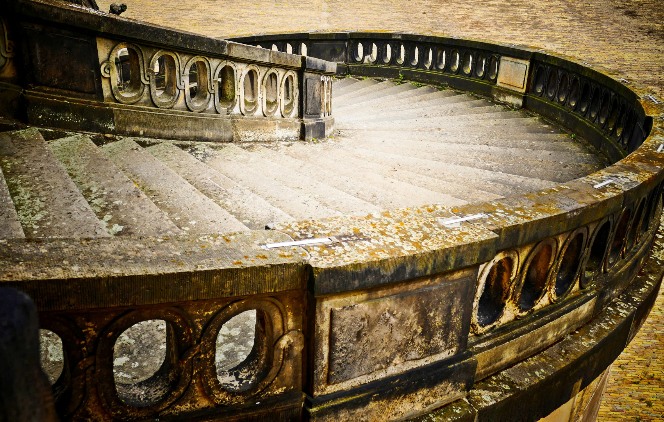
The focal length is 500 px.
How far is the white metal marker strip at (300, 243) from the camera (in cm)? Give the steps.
Opposite edges: (260, 247), (330, 239)
Real span ≈ 27.3 cm
Span in the image = sqrt((330 - 260)^2 + (247 - 239)^2) = 70 px
Depth = focal length * real span / span in the image = 500 * 27.3 / 70 = 195.0 cm
